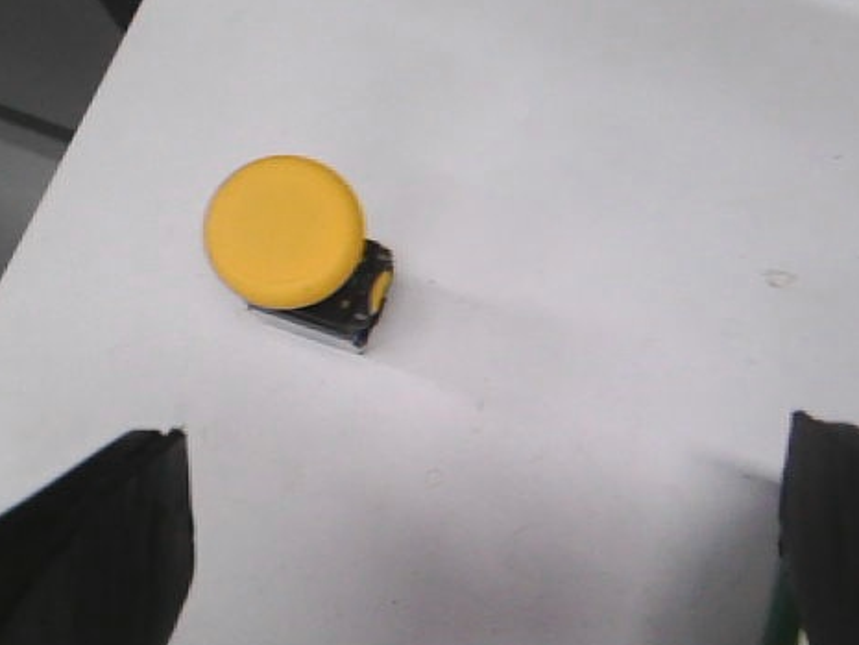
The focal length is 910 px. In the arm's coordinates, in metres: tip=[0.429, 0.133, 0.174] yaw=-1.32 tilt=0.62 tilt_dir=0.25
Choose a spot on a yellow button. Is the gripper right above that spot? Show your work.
Yellow button: pixel (285, 220)
Going straight down, the gripper lands at: (466, 532)
Error right in the image ≈ -0.045 m
Error up in the image ≈ 0.069 m
Image right, in the arm's axes = (cos(yaw), sin(yaw)) = (cos(-1.32), sin(-1.32)) = (0.248, -0.969)
Image up, in the arm's axes = (-sin(yaw), cos(yaw)) = (0.969, 0.248)
Move = error right × image right + error up × image up = -0.045 × (0.248, -0.969) + 0.069 × (0.969, 0.248) = (0.056, 0.061) m
Goal = tip + move = (0.429, 0.133) + (0.056, 0.061) = (0.485, 0.194) m
Distance to move = √(0.056² + 0.061²) = 0.083 m
Lined up (within 0.02 m)? 0.083 ≥ 0.02, so no
